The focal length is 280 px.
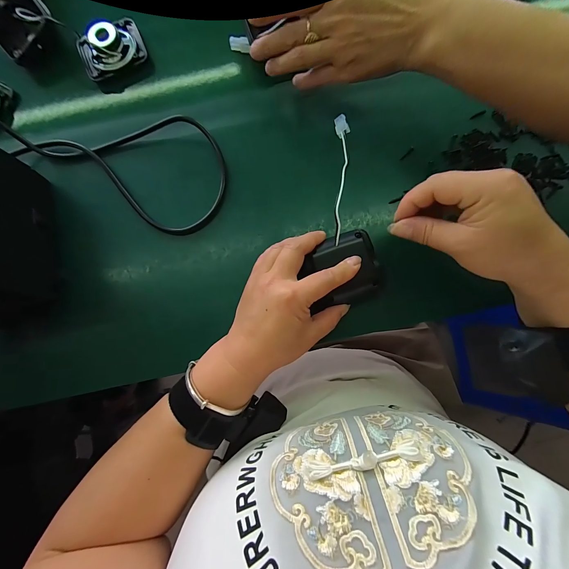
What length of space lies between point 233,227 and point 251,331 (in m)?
0.12

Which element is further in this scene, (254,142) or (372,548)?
(254,142)

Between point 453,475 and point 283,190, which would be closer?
point 453,475

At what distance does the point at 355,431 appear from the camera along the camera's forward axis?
0.22 metres

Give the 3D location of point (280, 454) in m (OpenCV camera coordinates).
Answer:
(-0.003, 0.130, 0.205)

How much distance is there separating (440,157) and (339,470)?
1.034ft

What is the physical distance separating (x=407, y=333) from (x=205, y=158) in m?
0.39

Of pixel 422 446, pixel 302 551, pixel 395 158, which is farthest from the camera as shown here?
pixel 395 158

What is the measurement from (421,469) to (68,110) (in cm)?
49.3

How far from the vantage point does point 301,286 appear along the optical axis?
0.22m

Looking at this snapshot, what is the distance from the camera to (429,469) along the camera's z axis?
0.18m

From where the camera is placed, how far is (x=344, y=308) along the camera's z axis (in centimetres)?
26.5

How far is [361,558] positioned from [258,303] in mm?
172

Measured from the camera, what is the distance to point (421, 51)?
0.792 feet

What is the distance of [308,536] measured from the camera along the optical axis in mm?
157

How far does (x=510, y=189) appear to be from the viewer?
0.17m

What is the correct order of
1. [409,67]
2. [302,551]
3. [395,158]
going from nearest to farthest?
[302,551], [409,67], [395,158]

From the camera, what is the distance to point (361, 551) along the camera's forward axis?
153 millimetres

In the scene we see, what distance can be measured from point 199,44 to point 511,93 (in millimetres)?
405

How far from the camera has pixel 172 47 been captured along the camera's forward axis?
0.40m

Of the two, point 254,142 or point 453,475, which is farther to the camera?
point 254,142

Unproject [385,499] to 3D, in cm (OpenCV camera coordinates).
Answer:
(6.4, 13.8, 17.1)

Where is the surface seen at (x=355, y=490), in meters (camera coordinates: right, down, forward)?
(0.046, 0.136, 0.176)
